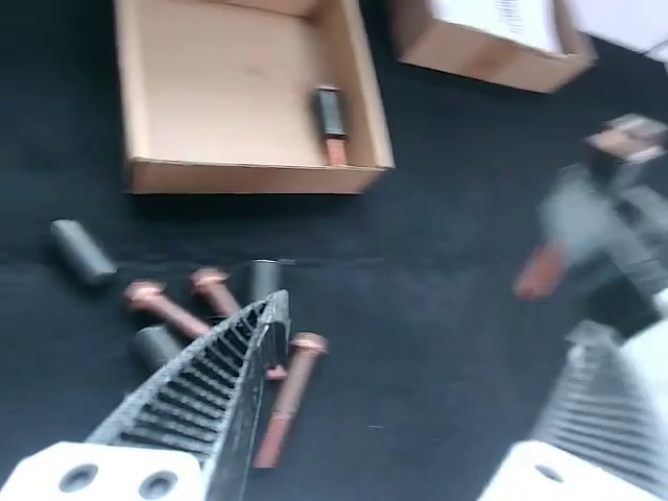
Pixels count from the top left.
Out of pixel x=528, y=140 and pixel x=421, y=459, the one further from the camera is pixel x=528, y=140.
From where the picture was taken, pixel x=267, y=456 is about 10 in away.
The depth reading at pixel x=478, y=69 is 16 in.
